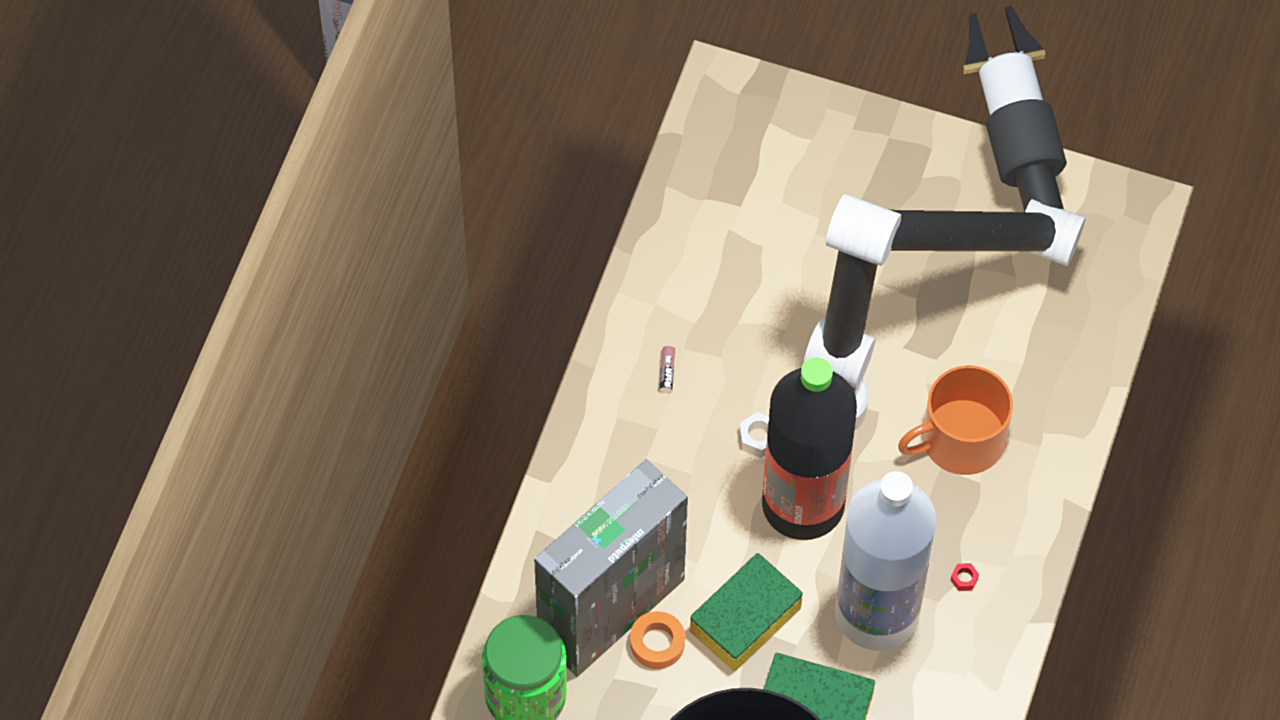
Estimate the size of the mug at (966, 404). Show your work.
True size ≈ 11.4 cm
Edge pixels: (942, 468), (981, 367)
Size in the image = sqrt((981 - 942)^2 + (468 - 367)^2) = 108 px
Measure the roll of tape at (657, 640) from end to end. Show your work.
True size ≈ 6.1 cm
Edge pixels: (657, 611), (657, 668)
Size in the image = 668 - 611 = 57 px
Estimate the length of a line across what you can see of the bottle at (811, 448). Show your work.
True size ≈ 8.7 cm
Edge pixels: (766, 445), (851, 452)
Size in the image = sqrt((851 - 766)^2 + (452 - 445)^2) = 85 px
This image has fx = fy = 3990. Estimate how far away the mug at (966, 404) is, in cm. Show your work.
Distance = focal length * true size / size in the image = 3990 * 11.4 / 108 = 421.2 cm
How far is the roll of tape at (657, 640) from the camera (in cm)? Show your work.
Distance = focal length * true size / size in the image = 3990 * 6.1 / 57 = 427.0 cm
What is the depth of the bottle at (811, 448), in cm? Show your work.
Distance = focal length * true size / size in the image = 3990 * 8.7 / 85 = 408.4 cm
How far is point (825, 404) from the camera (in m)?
3.946
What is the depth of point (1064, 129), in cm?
538.7
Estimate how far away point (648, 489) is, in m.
3.975
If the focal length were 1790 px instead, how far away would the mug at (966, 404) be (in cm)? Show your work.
Distance = focal length * true size / size in the image = 1790 * 11.4 / 108 = 188.9 cm
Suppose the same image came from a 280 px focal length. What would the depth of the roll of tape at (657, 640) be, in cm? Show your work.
Distance = focal length * true size / size in the image = 280 * 6.1 / 57 = 30.0 cm
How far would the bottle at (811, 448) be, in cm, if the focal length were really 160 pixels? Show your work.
Distance = focal length * true size / size in the image = 160 * 8.7 / 85 = 16.4 cm
